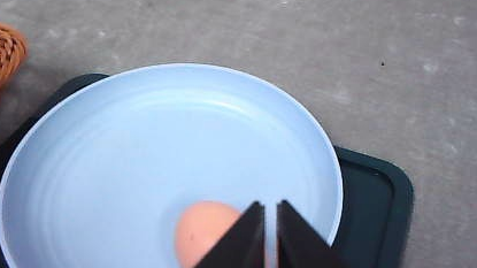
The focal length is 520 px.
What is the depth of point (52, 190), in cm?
32.1
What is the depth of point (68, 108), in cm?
35.1
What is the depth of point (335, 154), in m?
0.333
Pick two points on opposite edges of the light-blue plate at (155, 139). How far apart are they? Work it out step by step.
True size ~ 19.8 cm
Edge pixels: (3, 252), (313, 119)
Size in pixels = sqrt((313 - 3)**2 + (252 - 119)**2) = 337 px
